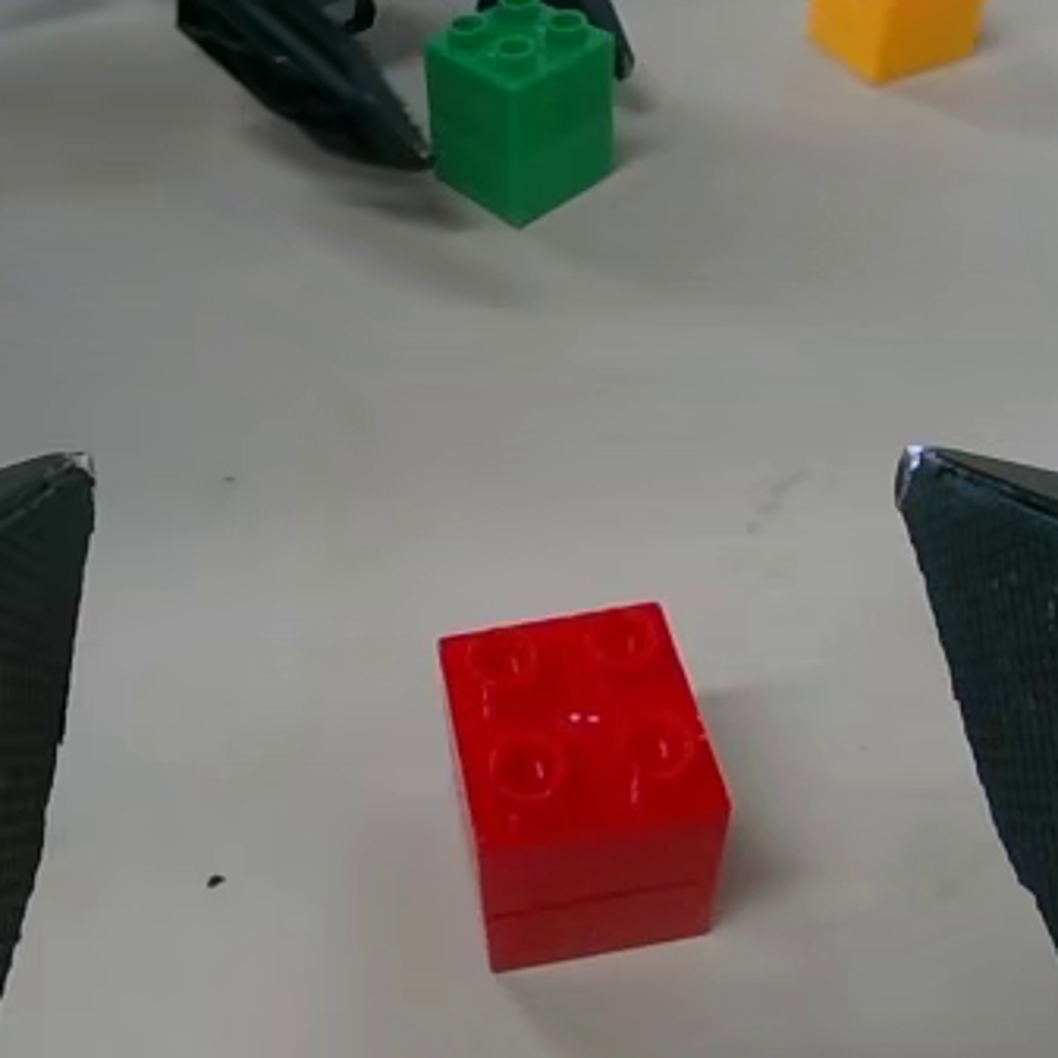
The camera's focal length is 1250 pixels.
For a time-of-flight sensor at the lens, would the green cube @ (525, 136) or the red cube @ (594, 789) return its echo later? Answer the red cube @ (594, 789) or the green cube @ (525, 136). The green cube.
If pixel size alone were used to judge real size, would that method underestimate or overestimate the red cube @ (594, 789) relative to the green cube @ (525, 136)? Overestimate.
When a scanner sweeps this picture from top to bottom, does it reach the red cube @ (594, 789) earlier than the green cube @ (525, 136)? No.
